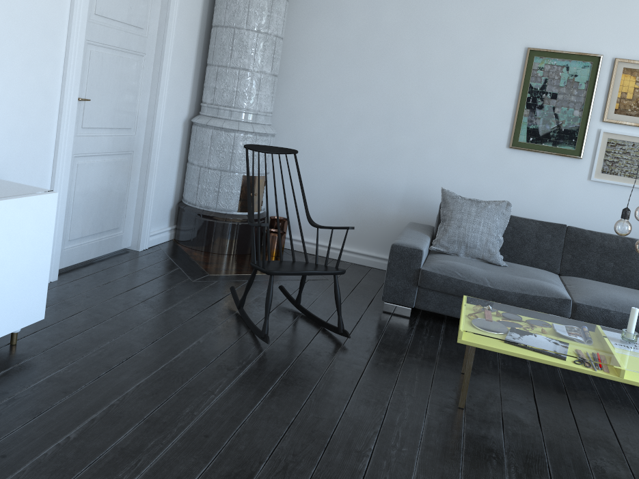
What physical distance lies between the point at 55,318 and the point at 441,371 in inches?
81.3

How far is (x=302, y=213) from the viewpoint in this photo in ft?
17.7

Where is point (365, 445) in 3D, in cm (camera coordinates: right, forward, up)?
(19, 252, -82)

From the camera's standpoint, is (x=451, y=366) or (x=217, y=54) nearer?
(x=451, y=366)

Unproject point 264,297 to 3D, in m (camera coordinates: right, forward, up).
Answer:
(-0.36, 4.09, -0.38)

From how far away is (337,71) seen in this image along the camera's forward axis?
5.10m

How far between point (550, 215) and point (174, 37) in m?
3.27

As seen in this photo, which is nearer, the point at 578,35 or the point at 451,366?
the point at 451,366

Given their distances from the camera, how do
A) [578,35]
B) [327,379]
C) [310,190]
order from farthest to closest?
1. [310,190]
2. [578,35]
3. [327,379]

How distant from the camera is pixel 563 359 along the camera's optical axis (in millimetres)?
2772

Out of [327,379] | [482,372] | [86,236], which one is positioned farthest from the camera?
[86,236]

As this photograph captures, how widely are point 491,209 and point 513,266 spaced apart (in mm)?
439

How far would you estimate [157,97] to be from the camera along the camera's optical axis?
14.5 feet

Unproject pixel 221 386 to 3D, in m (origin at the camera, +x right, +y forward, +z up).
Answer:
(-0.44, 2.80, -0.66)

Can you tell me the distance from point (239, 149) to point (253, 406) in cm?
258

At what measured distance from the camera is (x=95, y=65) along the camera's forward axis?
3.74 m

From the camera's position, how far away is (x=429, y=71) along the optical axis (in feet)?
16.1

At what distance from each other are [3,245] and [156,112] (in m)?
2.14

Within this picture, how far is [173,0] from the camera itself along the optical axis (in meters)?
4.29

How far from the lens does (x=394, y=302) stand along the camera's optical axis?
4120 millimetres

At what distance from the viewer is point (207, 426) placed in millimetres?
2470

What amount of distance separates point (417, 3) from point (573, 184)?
194 centimetres

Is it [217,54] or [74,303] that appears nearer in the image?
[74,303]
